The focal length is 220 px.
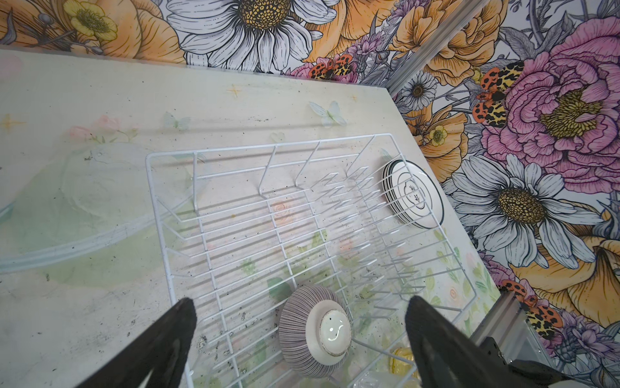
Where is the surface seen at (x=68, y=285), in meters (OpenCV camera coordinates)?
(-0.270, 0.108, 0.251)

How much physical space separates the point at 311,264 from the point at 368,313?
141mm

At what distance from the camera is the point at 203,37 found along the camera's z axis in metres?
0.436

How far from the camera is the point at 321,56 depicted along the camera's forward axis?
592 mm

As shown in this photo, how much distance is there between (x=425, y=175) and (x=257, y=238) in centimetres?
49.8

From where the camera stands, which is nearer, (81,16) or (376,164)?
(81,16)

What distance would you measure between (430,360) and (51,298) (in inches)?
14.48

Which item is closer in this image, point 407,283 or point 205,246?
point 205,246

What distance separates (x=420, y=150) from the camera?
2.627 ft

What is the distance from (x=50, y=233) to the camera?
262 millimetres

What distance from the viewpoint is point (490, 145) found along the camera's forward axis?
2.073ft

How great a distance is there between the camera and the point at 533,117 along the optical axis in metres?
0.553

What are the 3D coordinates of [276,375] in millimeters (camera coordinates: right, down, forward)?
(-36, 248, 307)

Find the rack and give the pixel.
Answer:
[274, 146]

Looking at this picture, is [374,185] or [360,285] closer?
[360,285]

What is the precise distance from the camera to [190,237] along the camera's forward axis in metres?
0.306

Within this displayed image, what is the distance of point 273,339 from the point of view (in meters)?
0.322

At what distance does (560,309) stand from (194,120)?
98.1 centimetres

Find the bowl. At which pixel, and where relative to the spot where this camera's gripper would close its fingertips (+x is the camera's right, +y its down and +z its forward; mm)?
(313, 330), offset (16, 122, 186)
